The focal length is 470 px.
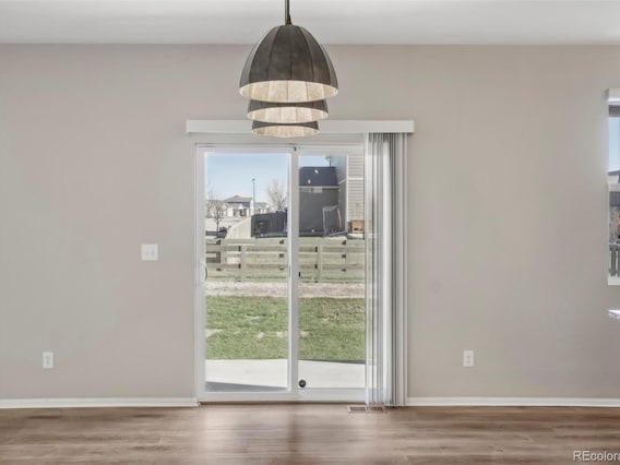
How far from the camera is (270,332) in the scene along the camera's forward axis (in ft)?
12.4

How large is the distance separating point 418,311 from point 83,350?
102 inches

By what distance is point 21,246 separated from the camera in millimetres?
3549

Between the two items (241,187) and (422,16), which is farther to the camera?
(241,187)

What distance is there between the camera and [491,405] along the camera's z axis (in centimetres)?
367

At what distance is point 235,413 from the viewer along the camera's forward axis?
11.3 ft

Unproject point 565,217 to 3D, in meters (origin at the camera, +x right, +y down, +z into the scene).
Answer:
(1.96, -0.11, 3.71)

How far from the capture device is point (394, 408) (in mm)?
3581

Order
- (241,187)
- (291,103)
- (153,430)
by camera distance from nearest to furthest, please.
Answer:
(291,103)
(153,430)
(241,187)

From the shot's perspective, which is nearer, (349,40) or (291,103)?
(291,103)

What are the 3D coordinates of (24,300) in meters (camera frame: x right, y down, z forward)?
(-2.18, 0.52, 3.55)

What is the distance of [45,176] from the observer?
3.56 meters

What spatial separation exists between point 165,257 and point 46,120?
1.38 metres

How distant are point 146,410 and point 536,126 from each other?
12.0ft

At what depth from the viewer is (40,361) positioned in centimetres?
356

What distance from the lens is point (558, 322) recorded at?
3.71m

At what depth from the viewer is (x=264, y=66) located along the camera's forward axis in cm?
168

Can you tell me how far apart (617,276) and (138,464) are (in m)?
3.68

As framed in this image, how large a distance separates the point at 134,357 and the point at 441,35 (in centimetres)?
332

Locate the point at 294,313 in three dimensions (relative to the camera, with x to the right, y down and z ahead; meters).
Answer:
(-0.13, 0.64, 3.73)

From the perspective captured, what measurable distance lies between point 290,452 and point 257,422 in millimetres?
497

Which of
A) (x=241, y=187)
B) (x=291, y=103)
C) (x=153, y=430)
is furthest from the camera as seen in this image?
(x=241, y=187)
